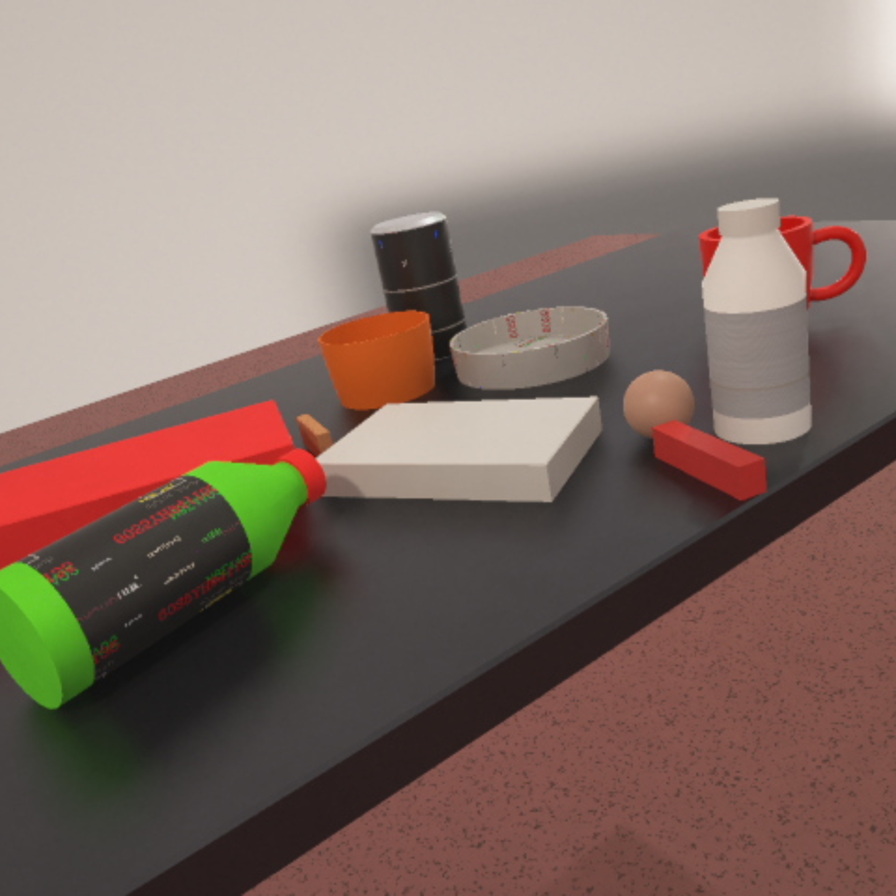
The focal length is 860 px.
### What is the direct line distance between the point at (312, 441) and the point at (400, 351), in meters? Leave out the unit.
0.11

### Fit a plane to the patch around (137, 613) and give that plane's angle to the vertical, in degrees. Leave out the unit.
2

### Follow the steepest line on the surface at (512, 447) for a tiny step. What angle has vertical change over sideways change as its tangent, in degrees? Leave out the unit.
0

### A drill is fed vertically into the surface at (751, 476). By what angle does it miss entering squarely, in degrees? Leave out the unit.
90

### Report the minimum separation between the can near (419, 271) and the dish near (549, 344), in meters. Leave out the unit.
0.02

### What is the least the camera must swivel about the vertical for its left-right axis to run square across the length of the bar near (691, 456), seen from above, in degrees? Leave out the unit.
16

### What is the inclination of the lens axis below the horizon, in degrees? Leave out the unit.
21

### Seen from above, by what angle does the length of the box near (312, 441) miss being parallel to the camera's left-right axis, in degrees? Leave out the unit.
65

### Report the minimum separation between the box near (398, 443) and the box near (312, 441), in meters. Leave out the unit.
0.02

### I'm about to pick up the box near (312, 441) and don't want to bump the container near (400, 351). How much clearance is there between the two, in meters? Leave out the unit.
0.06

